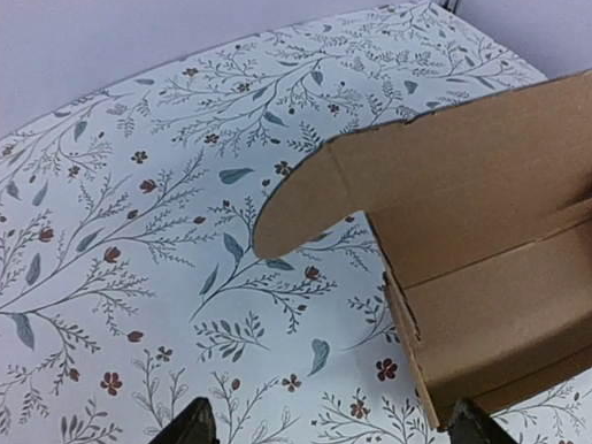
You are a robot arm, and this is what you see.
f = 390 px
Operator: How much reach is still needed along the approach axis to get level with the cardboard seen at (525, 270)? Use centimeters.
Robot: About 15.8 cm along the axis.
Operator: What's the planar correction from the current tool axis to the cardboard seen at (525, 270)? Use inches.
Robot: It's 5.5 in right and 2.2 in down in the gripper's frame.
